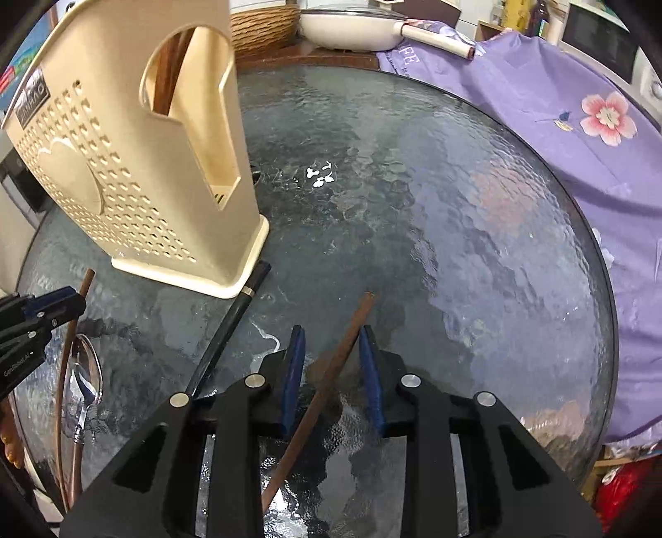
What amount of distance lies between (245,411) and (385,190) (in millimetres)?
177

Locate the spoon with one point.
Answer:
[84, 380]

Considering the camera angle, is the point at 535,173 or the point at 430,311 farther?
the point at 535,173

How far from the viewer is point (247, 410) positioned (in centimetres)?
6.3

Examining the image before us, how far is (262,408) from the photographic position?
68 mm

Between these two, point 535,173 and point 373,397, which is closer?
point 373,397

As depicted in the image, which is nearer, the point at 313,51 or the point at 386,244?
the point at 386,244

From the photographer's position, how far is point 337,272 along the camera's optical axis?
153 millimetres

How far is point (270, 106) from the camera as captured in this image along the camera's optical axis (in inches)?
11.16

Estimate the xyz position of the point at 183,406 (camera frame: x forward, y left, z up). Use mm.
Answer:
(60, 46, -43)

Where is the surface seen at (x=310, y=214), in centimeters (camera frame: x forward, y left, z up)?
(17.7, 1.4, 3.8)

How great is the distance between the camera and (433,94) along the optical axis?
0.324 m

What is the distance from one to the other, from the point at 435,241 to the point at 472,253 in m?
0.030

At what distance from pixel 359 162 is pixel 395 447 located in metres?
0.212

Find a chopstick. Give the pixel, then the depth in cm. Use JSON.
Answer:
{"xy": [231, 326], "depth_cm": 13.1}

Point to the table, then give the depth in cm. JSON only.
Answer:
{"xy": [456, 206], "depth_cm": 18.4}

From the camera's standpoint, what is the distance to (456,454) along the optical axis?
9.6cm

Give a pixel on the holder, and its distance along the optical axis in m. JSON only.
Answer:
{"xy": [137, 174], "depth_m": 0.061}

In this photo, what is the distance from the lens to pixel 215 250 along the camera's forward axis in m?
0.113

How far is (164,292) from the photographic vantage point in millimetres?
145

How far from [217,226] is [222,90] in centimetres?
6.1
